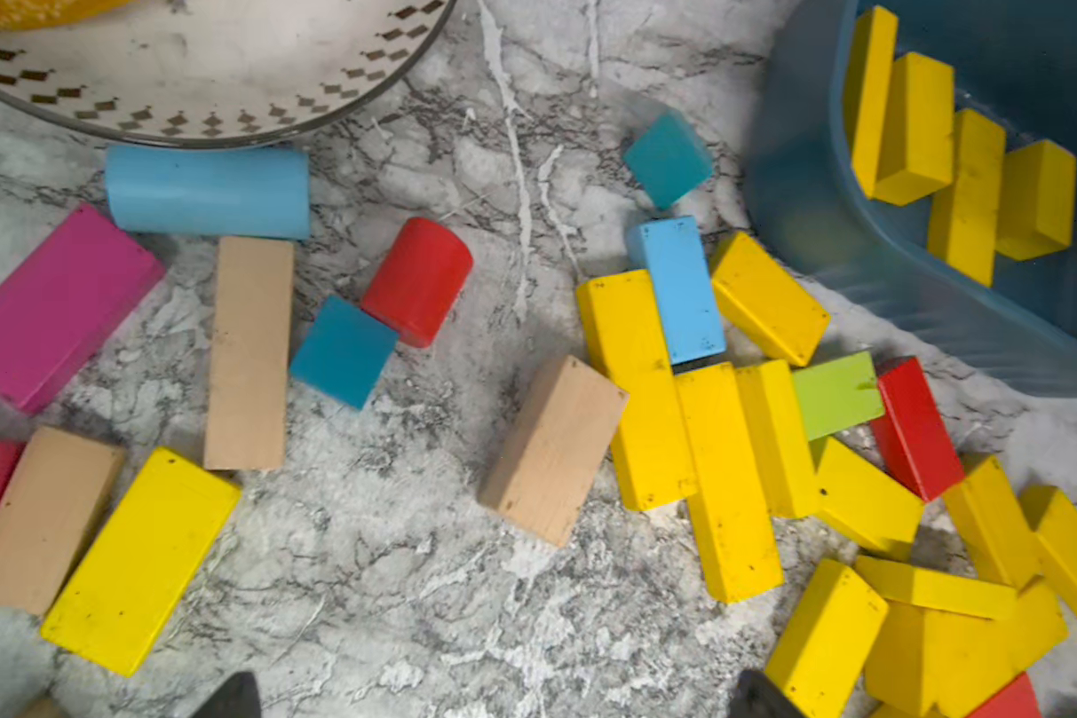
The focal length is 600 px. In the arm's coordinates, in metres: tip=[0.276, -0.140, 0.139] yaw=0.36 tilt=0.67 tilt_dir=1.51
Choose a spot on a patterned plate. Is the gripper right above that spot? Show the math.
Patterned plate: at (317, 14)
Going straight down, the gripper lands at: (378, 558)
Offset right in the picture ~ -0.027 m
Offset up in the picture ~ 0.190 m
Picture right, in the arm's axes = (cos(yaw), sin(yaw)) = (cos(0.36), sin(0.36)) = (0.936, 0.352)
Picture up, in the arm's axes = (-sin(yaw), cos(yaw)) = (-0.352, 0.936)
Move = offset right * picture right + offset up * picture up = -0.027 * (0.936, 0.352) + 0.190 * (-0.352, 0.936) = (-0.092, 0.168) m
New position = tip + move = (0.276, -0.140) + (-0.092, 0.168) = (0.184, 0.028) m
Length of the move = sqrt((-0.092)**2 + 0.168**2) = 0.192 m
Lined up (within 0.02 m)? 0.192 >= 0.02, so no
